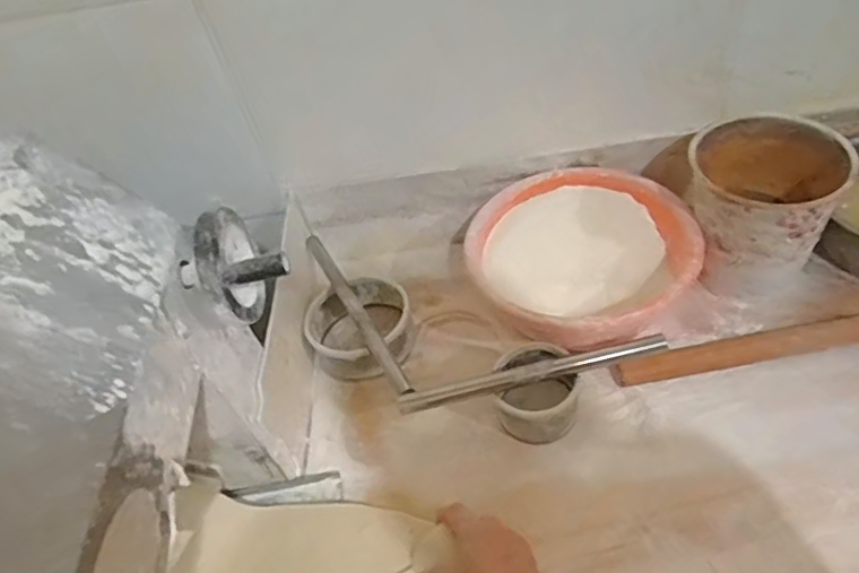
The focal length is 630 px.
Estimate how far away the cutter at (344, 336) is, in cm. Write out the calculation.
Edge pixels: (302, 331), (413, 332)
True size parallel to the image plane: about 14.4 cm
Size in the image = sqrt((413 - 302)^2 + (332 - 331)^2) = 111 px
Distance = focal length * true size / size in the image = 630 * 14.4 / 111 = 81.7 cm
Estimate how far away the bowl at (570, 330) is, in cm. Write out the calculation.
Edge pixels: (463, 258), (705, 258)
True size parallel to the image plane: about 31.0 cm
Size in the image = 705 - 463 = 242 px
Distance = focal length * true size / size in the image = 630 * 31.0 / 242 = 80.7 cm
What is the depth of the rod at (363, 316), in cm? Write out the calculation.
Edge pixels: (310, 235), (408, 393)
True size parallel to the image plane: about 22.6 cm
Size in the image = sqrt((408 - 310)^2 + (393 - 235)^2) = 186 px
Distance = focal length * true size / size in the image = 630 * 22.6 / 186 = 76.5 cm
